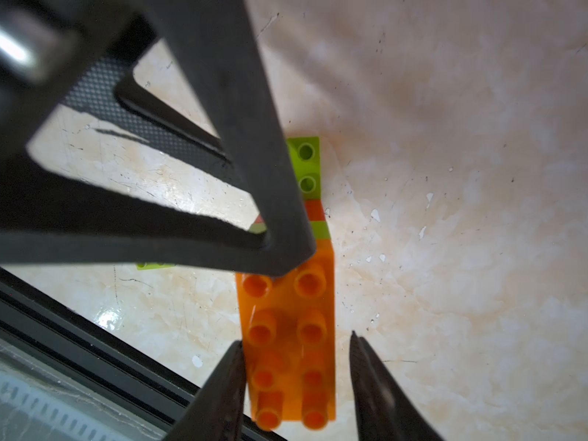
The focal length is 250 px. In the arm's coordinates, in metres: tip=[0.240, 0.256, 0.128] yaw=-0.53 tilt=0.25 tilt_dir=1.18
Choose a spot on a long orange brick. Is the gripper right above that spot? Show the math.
Long orange brick: pixel (289, 343)
Where the gripper would land: (299, 353)
Gap right in the image ≈ -0.003 m
Gap up in the image ≈ 0.012 m
Image right, in the arm's axes = (cos(yaw), sin(yaw)) = (cos(-0.53), sin(-0.53)) = (0.863, -0.506)
Image up, in the arm's axes = (-sin(yaw), cos(yaw)) = (0.506, 0.863)
Move = gap right * image right + gap up * image up = -0.003 * (0.863, -0.506) + 0.012 * (0.506, 0.863) = (0.003, 0.012) m
Target = tip + move = (0.240, 0.256) + (0.003, 0.012) = (0.243, 0.268) m
Length of the move = sqrt(0.003^2 + 0.012^2) = 0.012 m
Lined up (within 0.02 m)? 0.012 < 0.02, so yes
